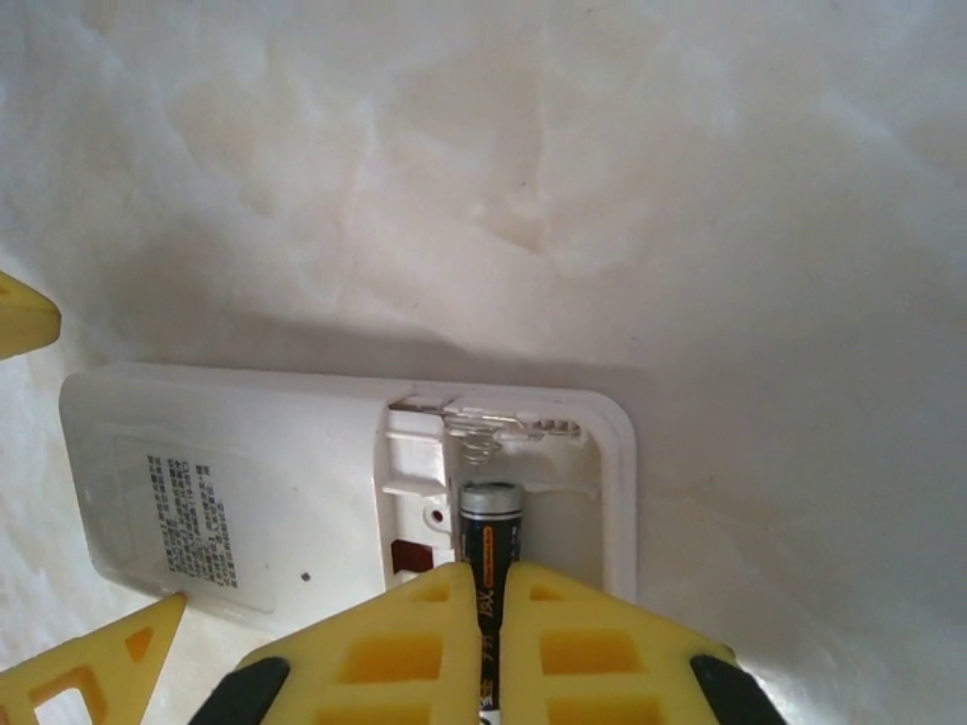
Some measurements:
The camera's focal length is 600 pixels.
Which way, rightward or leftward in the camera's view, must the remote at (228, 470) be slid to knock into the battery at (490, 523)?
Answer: Rightward.
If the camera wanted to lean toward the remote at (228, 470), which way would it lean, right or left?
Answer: Left.
